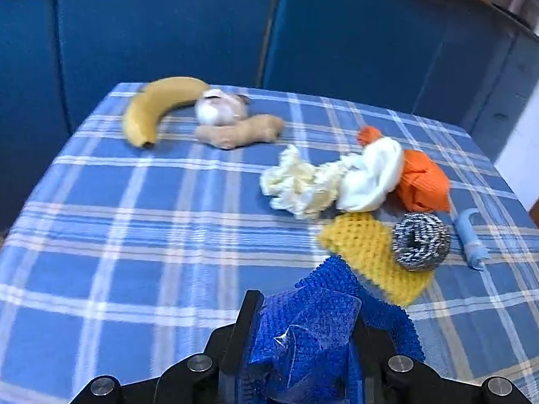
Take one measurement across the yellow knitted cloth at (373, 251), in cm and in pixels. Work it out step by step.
Physical size ≈ 8.5 cm
Opposite edges: (334, 220), (422, 290)
Apparent size = √((422 − 334)² + (290 − 220)²) = 112 px
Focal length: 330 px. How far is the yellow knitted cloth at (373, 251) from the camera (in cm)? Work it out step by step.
Distance from the camera = focal length × physical size ÷ apparent size = 330 × 8.5 ÷ 112 = 25.0 cm
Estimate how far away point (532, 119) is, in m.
1.165
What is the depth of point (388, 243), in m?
0.249
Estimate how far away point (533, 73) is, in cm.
101.4
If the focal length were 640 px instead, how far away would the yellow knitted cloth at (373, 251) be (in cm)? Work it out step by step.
Distance from the camera = focal length × physical size ÷ apparent size = 640 × 8.5 ÷ 112 = 48.6 cm
